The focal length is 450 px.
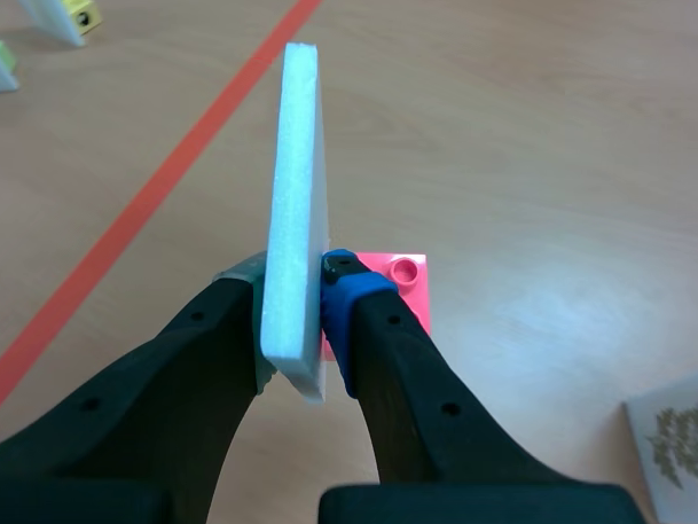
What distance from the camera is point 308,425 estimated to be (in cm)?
23.8

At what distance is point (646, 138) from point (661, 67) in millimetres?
89

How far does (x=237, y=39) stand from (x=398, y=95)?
6.16 inches

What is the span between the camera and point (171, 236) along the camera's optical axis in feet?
0.970

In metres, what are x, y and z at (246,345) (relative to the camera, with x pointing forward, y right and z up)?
(0.103, -0.023, -0.019)

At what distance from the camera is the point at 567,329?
260 millimetres

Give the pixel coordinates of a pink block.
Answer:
(404, 287)

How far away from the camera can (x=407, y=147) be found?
1.083ft

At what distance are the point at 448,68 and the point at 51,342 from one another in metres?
0.351

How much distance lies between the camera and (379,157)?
1.070 ft

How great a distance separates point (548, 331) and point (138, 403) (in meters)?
0.245

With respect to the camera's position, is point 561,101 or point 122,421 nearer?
point 122,421

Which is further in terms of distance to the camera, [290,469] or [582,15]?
[582,15]

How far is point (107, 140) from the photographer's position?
1.107ft

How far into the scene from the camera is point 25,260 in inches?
11.35

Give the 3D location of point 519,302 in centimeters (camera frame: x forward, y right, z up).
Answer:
(27.0, 10.3, -2.4)

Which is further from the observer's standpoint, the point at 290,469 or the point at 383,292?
the point at 290,469

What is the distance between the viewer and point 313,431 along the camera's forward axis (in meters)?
0.237
